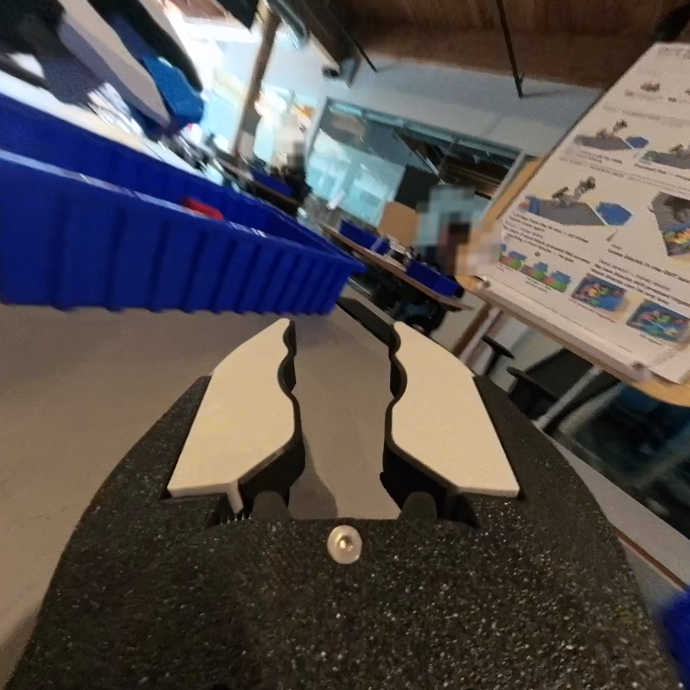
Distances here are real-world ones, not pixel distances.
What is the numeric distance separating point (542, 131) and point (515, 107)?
1.545 ft

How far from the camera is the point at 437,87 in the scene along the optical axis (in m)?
3.91

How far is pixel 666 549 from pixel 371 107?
582.4cm

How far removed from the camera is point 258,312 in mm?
379

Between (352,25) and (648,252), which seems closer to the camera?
(648,252)

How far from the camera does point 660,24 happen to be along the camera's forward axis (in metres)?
2.38

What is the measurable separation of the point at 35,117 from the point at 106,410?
375mm

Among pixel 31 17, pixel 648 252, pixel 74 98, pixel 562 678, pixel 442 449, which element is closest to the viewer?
pixel 562 678

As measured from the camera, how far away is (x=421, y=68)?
404.0 centimetres

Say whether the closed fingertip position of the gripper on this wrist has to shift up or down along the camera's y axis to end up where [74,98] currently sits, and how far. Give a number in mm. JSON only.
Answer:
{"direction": "up", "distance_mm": 150}

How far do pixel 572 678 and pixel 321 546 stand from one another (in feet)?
0.12

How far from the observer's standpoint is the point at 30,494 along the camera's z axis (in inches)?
4.96

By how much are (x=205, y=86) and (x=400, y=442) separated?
23.017 feet

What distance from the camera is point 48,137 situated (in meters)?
0.33

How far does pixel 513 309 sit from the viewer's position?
1.317ft

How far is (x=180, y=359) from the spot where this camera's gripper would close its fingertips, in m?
0.17

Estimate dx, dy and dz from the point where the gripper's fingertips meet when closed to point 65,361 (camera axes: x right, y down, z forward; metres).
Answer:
(-0.181, 0.021, 0.046)

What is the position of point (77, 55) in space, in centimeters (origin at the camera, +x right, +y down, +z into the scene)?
(-15.2, -16.4, 16.4)

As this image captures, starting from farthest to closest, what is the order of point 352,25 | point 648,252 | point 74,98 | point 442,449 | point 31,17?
point 352,25
point 648,252
point 74,98
point 31,17
point 442,449

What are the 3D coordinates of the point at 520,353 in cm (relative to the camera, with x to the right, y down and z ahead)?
(209.6, 9.7, 346.4)

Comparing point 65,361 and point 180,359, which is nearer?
point 65,361

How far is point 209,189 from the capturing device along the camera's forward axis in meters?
0.48

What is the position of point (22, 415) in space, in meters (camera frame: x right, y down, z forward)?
(-0.168, 0.037, 0.150)

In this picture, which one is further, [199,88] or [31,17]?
[199,88]

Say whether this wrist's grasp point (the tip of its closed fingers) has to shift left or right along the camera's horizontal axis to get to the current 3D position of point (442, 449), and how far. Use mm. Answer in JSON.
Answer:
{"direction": "right", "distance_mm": 24}

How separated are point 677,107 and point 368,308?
536 mm

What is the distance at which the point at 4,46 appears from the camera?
17.6cm
